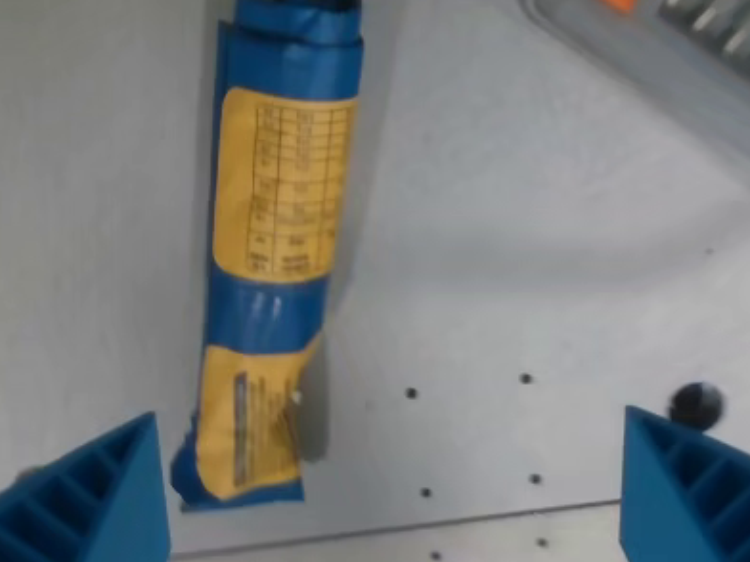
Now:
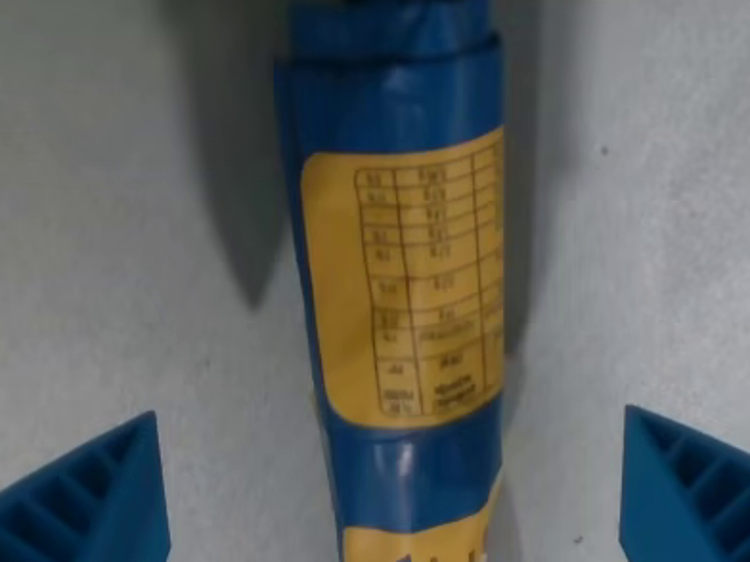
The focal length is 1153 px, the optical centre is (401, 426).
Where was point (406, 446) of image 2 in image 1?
[258, 293]
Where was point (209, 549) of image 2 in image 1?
[108, 357]
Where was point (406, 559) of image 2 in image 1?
[244, 373]
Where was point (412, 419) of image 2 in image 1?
[265, 275]
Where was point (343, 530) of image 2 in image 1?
[206, 347]
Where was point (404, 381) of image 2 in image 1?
[264, 248]
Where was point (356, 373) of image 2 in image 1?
[235, 237]
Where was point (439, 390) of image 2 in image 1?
[285, 259]
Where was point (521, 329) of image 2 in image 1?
[354, 244]
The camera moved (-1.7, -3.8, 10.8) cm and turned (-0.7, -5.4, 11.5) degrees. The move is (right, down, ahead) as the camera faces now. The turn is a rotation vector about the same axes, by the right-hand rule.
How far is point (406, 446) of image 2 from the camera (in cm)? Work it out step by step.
Match in image 1: (258, 293)
Lens distortion: small
Without the rotation = (258, 293) rotated by (0.7, 5.4, -11.5) degrees = (342, 300)
Parallax in y = 300 - 446 = -146 px
Pixels from centre = 300 - 426 = -126 px
Depth = (focal length · move down - pixels from centre · move ahead) / parallax = (1153 · (-3.8) - (-126) · 10.8) / (-146) = (-4381.4 - (-1360.8)) / (-146) = -3020.6 / (-146) = 20.7 cm
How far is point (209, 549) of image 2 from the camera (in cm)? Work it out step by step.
Match in image 1: (108, 357)
Lens distortion: small
Without the rotation = (108, 357) rotated by (0.7, 5.4, -11.5) degrees = (211, 392)
Parallax in y = 392 - 549 = -157 px
Pixels from centre = 392 - 426 = -34 px
Depth = (focal length · move down - pixels from centre · move ahead) / parallax = (1153 · (-3.8) - (-34) · 10.8) / (-157) = (-4381.4 - (-367.2)) / (-157) = -4014.2 / (-157) = 25.6 cm
